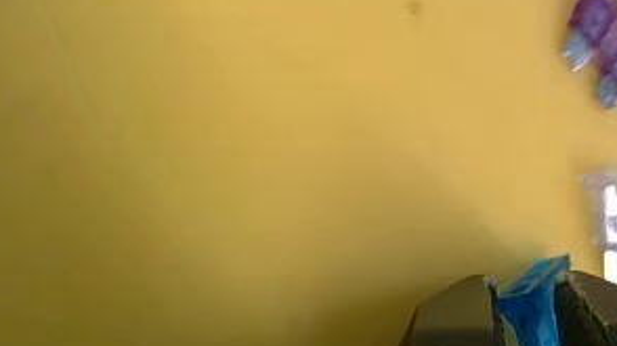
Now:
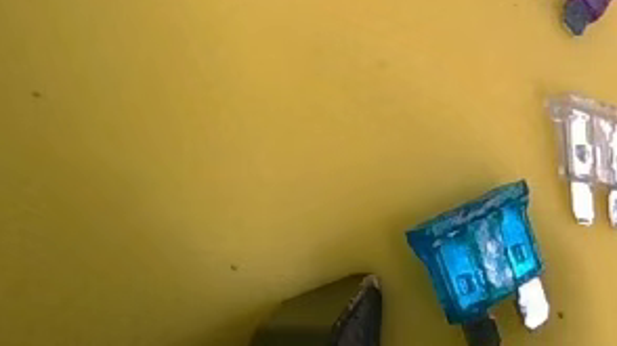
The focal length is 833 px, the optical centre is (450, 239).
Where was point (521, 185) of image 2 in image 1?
[566, 258]
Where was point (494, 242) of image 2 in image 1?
moved
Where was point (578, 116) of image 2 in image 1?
[611, 188]
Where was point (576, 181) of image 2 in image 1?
[608, 250]
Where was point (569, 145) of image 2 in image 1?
[603, 216]
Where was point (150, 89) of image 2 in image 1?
[232, 178]
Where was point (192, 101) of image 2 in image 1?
[268, 188]
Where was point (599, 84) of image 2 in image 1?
out of view
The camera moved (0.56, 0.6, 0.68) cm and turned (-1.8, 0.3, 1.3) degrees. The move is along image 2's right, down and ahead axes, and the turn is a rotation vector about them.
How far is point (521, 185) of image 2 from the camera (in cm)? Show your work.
Match in image 1: (566, 258)
Lens distortion: small
Corrected for the turn = (566, 258) rotated by (1.8, -0.3, -1.3) degrees = (562, 229)
Disparity in y = 229 - 185 = 44 px
Pixels from centre = 229 - 239 = -10 px
Depth = (focal length * move down - pixels from centre * move ahead) / disparity = (833 * 0.6 - (-10) * 0.68) / 44 = (499.8 - (-6.8)) / 44 = 506.6 / 44 = 11.5 cm
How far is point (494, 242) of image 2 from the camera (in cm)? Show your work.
Match in image 1: it moved, so can't triangulate
Depth by eye ≈ 10.0 cm
